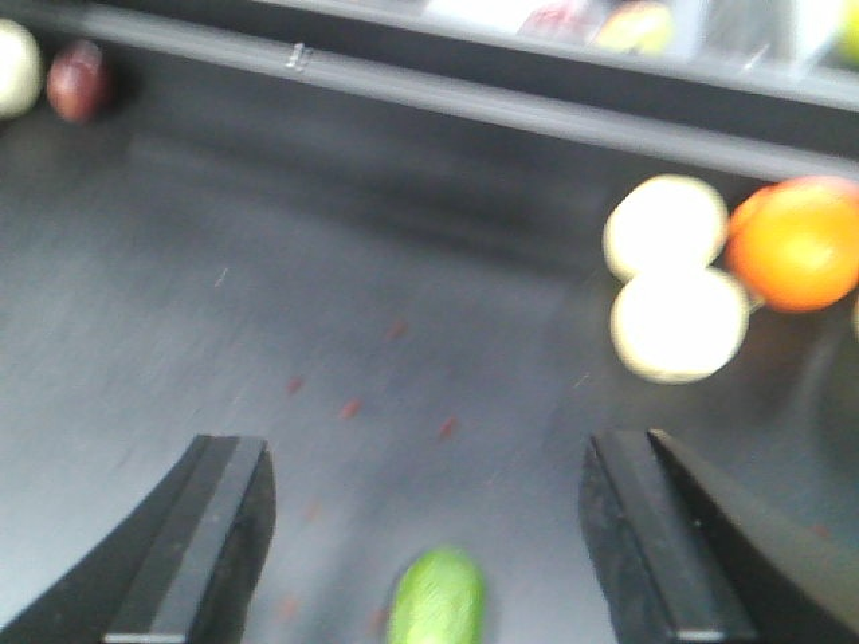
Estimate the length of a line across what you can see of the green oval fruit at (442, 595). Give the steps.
Physical size ≈ 5.0 cm
Edge pixels: (395, 595), (483, 595)
Apparent size = 483 − 395 = 88 px
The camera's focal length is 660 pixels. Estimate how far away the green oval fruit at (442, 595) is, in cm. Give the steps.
Distance from the camera = focal length × physical size ÷ apparent size = 660 × 5.0 ÷ 88 = 37.5 cm
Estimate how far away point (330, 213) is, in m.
0.612
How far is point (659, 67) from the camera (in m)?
0.619
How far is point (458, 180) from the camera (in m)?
0.637
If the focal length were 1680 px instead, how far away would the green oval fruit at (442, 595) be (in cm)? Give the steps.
Distance from the camera = focal length × physical size ÷ apparent size = 1680 × 5.0 ÷ 88 = 95.5 cm
